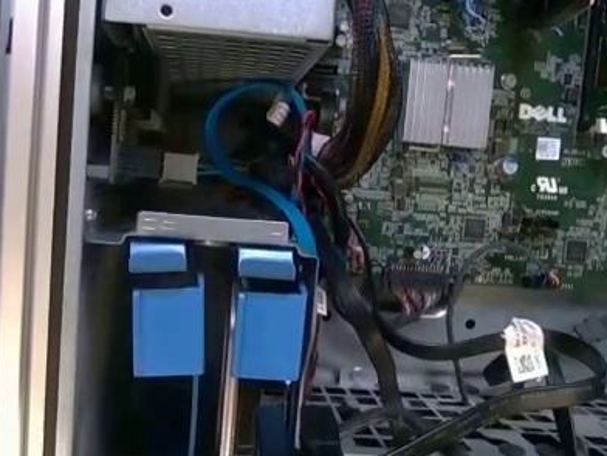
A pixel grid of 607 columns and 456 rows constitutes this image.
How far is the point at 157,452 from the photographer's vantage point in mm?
257

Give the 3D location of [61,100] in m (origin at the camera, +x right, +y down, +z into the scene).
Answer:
(-0.064, -0.034, 0.155)

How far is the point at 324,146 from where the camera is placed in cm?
25.8

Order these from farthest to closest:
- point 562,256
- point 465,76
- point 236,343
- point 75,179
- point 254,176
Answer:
point 562,256 > point 465,76 > point 254,176 > point 236,343 > point 75,179

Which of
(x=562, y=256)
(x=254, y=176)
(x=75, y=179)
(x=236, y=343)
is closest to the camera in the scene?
(x=75, y=179)

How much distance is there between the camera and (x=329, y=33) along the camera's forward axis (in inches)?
6.63

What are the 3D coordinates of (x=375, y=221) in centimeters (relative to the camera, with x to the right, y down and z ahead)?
(3.6, -0.3, 32.2)

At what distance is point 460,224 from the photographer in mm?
329

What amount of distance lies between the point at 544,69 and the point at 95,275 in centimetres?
25.8

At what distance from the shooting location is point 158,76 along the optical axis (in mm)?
207

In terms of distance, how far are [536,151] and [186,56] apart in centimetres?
21.0

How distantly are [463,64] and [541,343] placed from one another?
0.151 meters

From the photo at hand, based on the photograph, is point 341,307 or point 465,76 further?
point 465,76

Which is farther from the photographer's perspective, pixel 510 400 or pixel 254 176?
pixel 254 176

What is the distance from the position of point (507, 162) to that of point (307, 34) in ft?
0.611

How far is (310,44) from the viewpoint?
0.171m

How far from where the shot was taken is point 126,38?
175 mm

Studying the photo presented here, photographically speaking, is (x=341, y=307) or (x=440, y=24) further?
(x=440, y=24)

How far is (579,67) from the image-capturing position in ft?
1.090

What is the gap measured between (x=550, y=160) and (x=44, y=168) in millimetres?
267

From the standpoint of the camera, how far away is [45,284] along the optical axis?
1.042ft

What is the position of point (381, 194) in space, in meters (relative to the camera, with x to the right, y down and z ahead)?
(0.039, -0.017, 0.321)

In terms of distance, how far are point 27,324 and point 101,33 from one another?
8.31 inches
